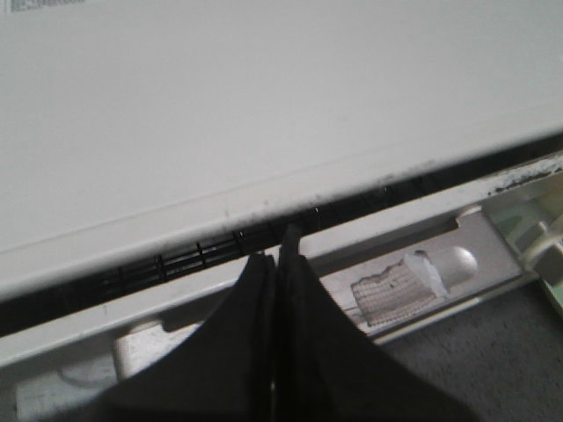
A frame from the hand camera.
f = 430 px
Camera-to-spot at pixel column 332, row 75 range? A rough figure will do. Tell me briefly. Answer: Approximately 25 centimeters.
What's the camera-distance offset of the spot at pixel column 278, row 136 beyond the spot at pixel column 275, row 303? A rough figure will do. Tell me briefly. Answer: I'd say 11 centimeters.
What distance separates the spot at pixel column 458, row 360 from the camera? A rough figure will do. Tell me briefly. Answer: 29 centimeters or so.
